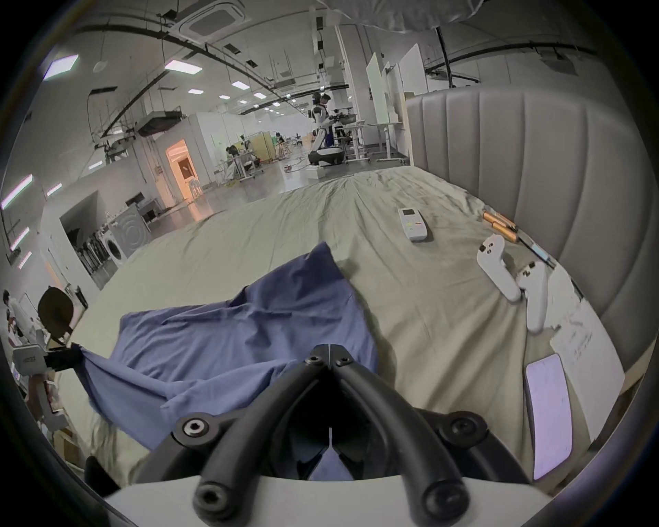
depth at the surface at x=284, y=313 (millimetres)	285
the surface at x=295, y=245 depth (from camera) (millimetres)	461
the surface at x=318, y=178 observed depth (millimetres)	2891
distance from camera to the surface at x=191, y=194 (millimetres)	5606
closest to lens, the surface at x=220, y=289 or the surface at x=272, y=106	surface at x=220, y=289
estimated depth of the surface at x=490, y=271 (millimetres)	260
